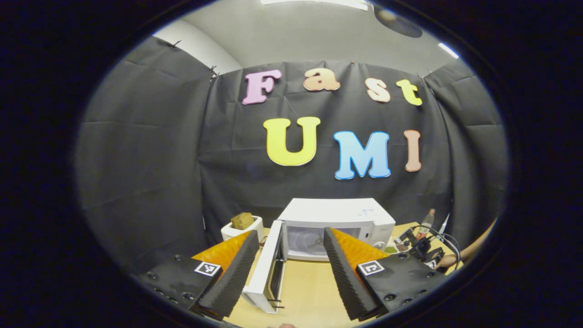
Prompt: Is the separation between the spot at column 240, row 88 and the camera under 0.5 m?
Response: No.

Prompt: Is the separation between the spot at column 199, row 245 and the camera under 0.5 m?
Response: No.

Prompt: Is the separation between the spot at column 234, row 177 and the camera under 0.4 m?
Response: No.

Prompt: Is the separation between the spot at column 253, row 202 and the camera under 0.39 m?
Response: No.

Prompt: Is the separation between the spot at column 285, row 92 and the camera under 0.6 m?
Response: No.

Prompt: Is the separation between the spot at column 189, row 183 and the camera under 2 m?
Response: Yes.

